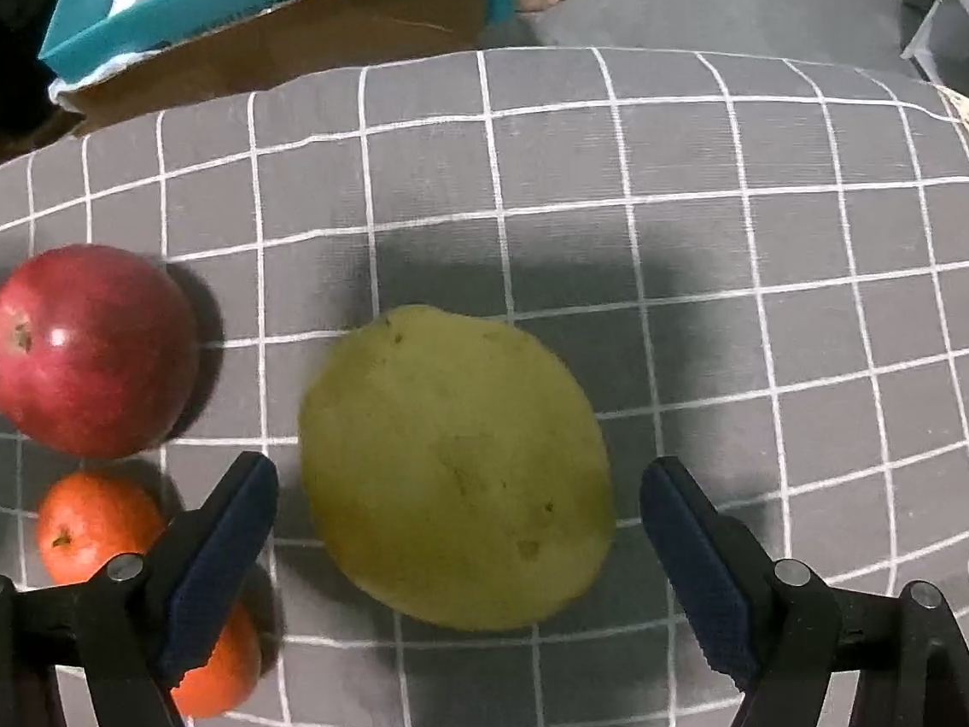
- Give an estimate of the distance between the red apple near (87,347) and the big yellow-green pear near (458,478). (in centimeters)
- Roughly 10.2 centimeters.
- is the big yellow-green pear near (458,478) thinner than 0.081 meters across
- Yes.
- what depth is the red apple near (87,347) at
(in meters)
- Roughly 0.114 meters.
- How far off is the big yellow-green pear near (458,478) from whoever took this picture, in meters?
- Roughly 0.090 meters.
